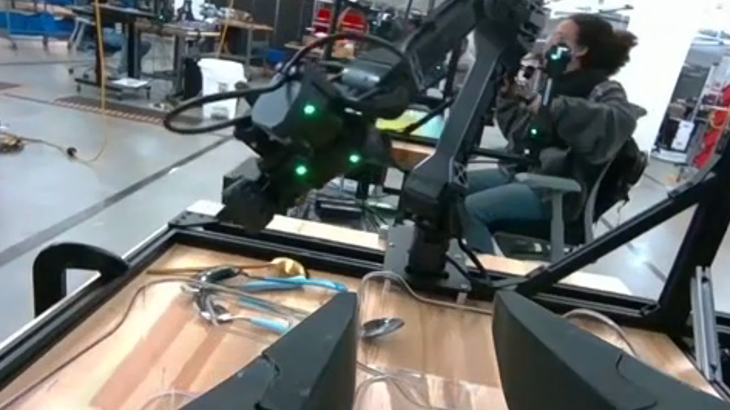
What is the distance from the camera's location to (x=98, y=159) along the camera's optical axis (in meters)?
3.642

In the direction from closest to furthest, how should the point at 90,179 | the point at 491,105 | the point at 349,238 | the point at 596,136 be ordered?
the point at 491,105
the point at 349,238
the point at 596,136
the point at 90,179

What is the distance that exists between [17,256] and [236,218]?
2236 millimetres

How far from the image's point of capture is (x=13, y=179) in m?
3.048

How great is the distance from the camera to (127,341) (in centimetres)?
50.1

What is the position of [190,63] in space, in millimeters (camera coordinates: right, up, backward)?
(-1727, 1399, -5093)

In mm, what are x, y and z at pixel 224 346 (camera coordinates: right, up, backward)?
(-146, -148, -521)

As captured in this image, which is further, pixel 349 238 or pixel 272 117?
pixel 349 238

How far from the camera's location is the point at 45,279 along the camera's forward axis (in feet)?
1.899

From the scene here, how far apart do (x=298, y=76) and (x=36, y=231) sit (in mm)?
2550

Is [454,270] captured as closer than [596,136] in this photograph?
Yes

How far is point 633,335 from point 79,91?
18.549ft

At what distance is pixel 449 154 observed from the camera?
2.228 ft

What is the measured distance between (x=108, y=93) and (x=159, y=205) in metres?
2.792

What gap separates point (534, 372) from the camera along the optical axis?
0.081 metres

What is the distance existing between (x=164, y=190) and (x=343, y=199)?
124.9cm

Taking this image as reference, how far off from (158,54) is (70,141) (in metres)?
1.878

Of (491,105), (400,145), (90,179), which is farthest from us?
(90,179)

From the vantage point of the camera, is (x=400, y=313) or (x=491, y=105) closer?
(x=400, y=313)

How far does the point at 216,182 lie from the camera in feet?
11.726

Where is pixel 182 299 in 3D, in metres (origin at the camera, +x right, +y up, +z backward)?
(-0.214, -0.112, -0.592)

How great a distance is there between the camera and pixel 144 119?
478.9 cm

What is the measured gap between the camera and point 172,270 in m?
0.649
